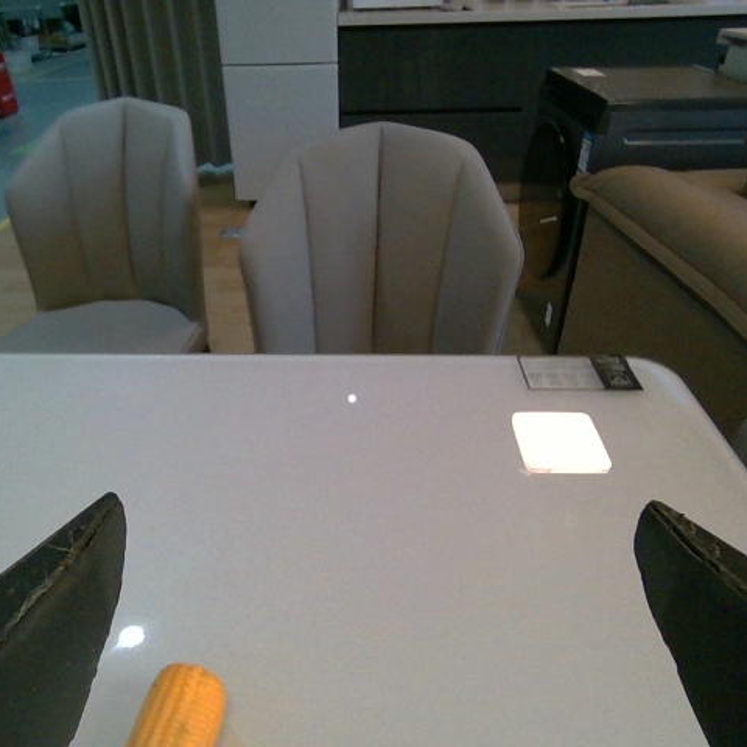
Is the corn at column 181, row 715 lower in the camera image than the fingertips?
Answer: Yes.
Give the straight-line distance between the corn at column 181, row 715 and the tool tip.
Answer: I estimate 13.1 inches.
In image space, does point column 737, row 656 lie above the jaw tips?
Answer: No.
